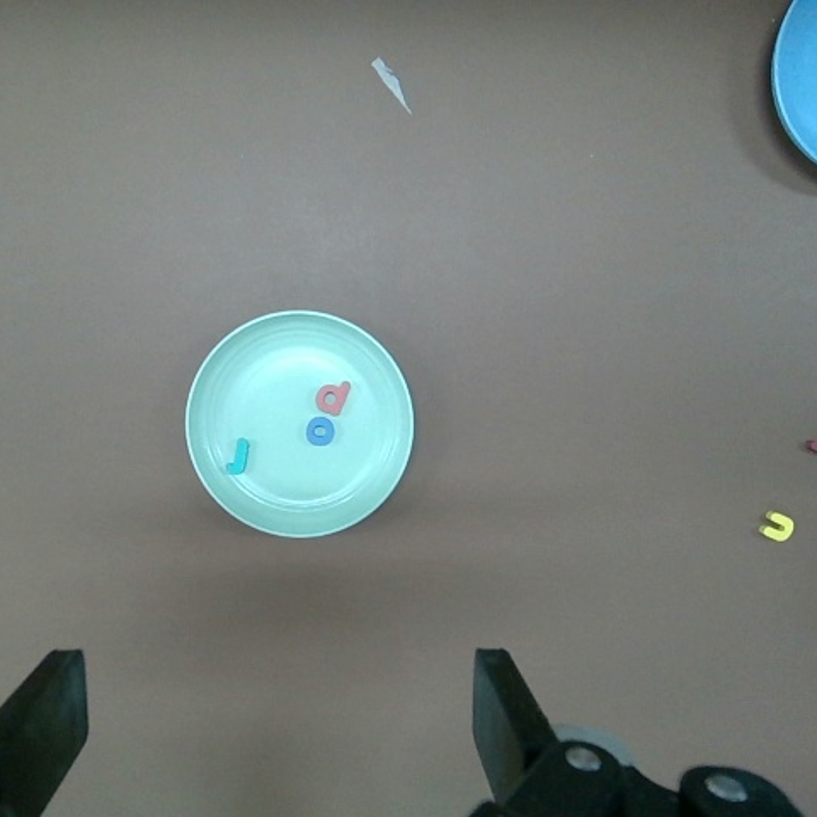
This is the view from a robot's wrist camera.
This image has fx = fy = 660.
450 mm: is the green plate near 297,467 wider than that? No
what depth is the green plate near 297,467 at 592 mm
